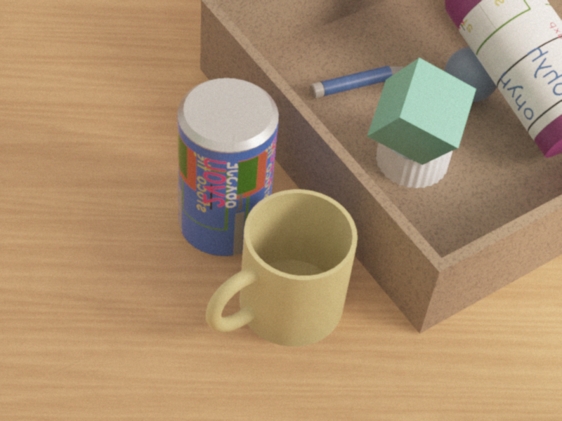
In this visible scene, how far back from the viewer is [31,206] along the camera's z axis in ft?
2.567

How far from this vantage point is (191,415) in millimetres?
686

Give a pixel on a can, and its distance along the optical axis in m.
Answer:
(223, 161), 0.679 m

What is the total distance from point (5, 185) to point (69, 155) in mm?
54

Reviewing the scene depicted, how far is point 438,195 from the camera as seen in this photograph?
812 mm

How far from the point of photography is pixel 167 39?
2.963 ft

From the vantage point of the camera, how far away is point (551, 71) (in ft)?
2.552

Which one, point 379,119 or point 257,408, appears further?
point 379,119

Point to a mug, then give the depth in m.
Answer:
(292,248), 0.753 m

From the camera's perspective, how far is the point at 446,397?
2.320ft

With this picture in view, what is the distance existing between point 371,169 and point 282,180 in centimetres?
7.0

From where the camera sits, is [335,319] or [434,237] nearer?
[335,319]

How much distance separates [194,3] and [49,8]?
0.125 meters

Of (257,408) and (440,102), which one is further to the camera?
(440,102)

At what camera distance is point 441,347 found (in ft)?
2.399

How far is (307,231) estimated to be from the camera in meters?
0.735

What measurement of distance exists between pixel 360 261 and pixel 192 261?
0.398 feet

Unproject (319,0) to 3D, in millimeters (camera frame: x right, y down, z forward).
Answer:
(32, -178, 895)

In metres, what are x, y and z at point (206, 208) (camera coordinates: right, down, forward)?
(-0.050, -0.001, 0.721)
